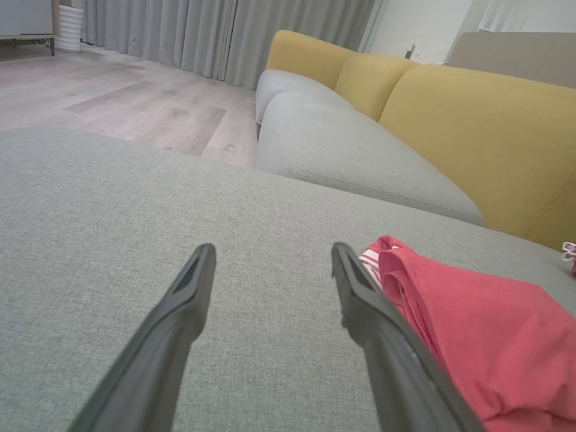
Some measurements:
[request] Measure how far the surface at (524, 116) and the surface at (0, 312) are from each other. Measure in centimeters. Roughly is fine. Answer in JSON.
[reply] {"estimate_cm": 106}
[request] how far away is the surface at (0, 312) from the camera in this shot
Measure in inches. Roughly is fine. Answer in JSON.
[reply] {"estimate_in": 6}
